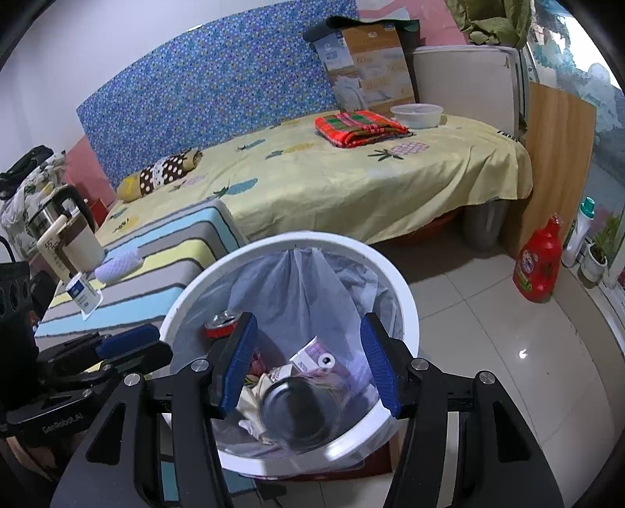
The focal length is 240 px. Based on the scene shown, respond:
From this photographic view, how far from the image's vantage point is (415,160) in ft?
1.788

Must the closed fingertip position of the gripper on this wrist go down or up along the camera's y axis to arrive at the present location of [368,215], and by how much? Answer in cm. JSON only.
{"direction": "up", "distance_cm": 14.7}

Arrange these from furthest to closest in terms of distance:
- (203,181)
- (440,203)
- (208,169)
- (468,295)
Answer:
(208,169) → (203,181) → (468,295) → (440,203)

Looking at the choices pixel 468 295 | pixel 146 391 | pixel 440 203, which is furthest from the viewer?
pixel 468 295

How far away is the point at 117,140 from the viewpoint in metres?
1.092

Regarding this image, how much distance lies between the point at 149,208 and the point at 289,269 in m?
0.874

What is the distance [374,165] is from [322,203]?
0.175m

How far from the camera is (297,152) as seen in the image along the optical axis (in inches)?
31.44

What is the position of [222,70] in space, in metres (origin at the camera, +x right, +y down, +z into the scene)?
(-0.483, -1.096, 1.014)

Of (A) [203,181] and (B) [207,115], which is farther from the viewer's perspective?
(B) [207,115]

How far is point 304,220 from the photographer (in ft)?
1.888

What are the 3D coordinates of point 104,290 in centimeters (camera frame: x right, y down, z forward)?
(-36.8, 5.8, 32.5)

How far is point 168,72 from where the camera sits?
93.2cm

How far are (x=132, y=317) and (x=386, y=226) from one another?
59.3 cm

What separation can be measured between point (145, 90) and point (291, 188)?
52.95 inches

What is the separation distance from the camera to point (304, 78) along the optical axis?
1.130 meters

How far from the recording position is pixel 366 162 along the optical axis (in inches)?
23.07

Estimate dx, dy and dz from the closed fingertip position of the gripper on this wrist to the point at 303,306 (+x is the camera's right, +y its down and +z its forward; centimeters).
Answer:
(-0.3, 2.3, 17.2)

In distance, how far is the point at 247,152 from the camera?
102.5 cm

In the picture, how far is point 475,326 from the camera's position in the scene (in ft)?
1.943

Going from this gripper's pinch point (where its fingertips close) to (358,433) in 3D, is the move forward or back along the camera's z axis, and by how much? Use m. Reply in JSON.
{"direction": "back", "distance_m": 0.018}

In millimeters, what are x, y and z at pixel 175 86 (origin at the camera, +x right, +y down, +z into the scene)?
(-778, -1031, 1003)

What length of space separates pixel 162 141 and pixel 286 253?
58.08 inches

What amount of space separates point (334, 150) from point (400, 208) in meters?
0.298

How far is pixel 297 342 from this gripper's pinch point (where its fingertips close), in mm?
200

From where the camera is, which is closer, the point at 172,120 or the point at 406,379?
the point at 406,379

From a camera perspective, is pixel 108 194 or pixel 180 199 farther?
pixel 108 194
